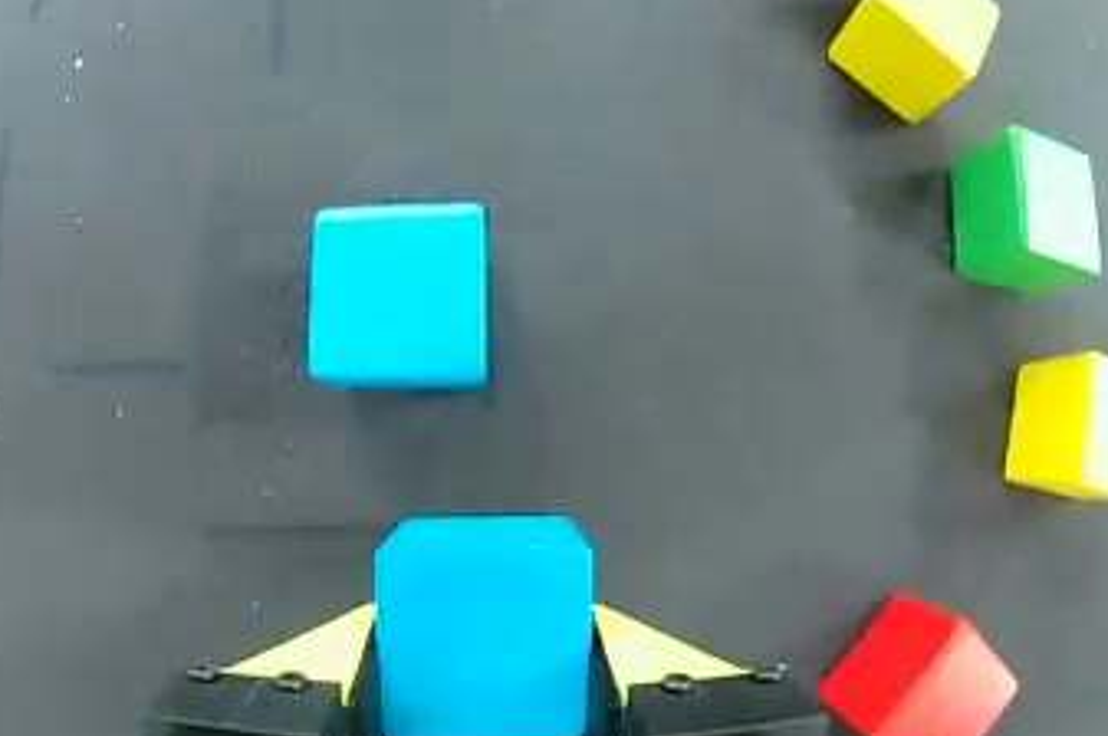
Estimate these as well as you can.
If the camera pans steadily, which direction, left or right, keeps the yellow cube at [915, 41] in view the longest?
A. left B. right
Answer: B
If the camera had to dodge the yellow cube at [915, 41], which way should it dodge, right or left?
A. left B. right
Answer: A
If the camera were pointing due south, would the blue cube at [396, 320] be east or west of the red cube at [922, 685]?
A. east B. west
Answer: A
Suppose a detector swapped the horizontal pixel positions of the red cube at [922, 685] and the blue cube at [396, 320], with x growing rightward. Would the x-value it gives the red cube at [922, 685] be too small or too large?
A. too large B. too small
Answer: B
